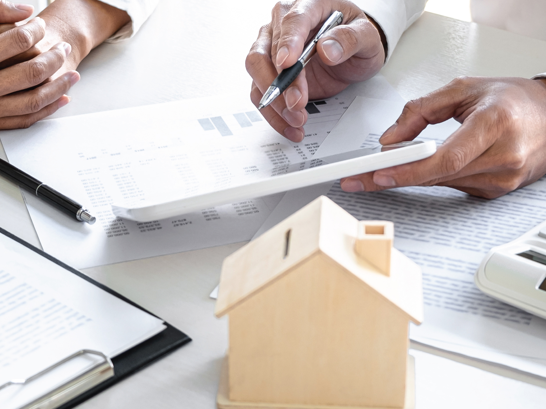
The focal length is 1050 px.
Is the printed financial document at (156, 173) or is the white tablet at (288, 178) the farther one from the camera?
The printed financial document.
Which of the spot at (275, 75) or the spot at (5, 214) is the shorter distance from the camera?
The spot at (5, 214).
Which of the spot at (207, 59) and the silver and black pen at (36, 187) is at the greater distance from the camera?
The spot at (207, 59).
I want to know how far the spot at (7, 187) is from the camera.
31.5 inches.
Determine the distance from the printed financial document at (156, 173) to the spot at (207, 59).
8.4 inches.
